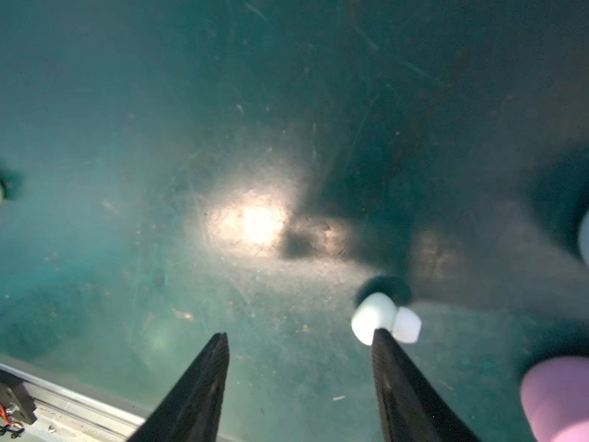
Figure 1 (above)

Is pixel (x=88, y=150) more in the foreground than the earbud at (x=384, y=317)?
no
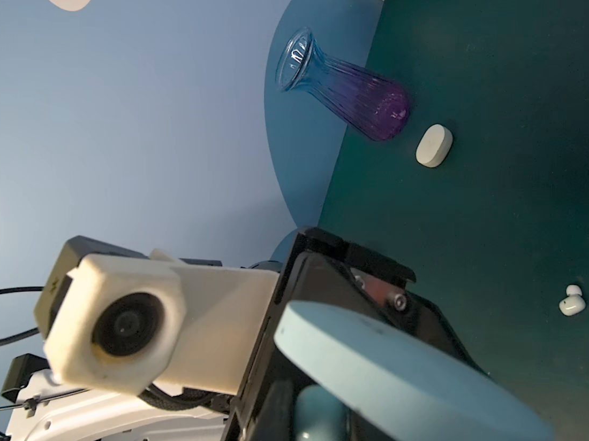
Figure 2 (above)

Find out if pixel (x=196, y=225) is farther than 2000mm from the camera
no
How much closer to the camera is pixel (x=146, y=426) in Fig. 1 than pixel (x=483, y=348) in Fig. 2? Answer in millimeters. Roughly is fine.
344mm
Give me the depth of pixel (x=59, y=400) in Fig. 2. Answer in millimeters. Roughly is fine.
342mm
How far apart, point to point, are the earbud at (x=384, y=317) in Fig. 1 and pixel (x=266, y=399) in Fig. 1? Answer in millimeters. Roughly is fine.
112mm
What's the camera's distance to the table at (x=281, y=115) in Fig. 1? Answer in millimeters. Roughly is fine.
93mm
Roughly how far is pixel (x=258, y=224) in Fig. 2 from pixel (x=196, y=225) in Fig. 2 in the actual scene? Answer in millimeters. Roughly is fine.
128mm
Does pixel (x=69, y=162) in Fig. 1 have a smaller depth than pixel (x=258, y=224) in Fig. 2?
yes
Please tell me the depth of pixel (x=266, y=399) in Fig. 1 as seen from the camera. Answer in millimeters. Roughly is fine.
168mm
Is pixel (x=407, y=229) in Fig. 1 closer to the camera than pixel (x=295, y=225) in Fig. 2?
yes
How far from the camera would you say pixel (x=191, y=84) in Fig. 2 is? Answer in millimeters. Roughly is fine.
666mm
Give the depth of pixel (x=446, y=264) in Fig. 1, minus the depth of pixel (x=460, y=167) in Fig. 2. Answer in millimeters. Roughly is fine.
-394mm
